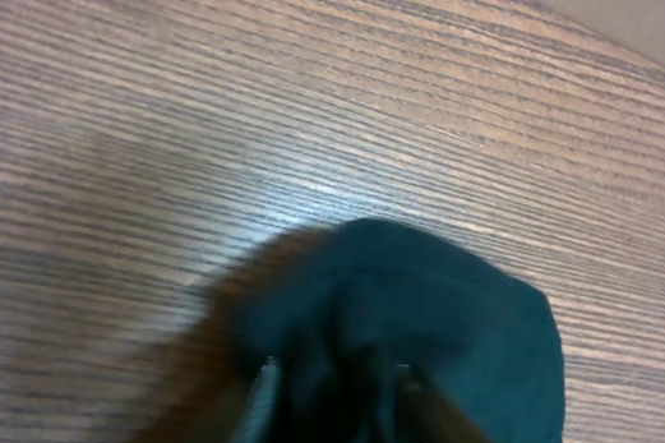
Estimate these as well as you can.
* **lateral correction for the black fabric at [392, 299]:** right
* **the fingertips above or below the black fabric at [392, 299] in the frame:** below
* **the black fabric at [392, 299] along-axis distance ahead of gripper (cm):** 4.8
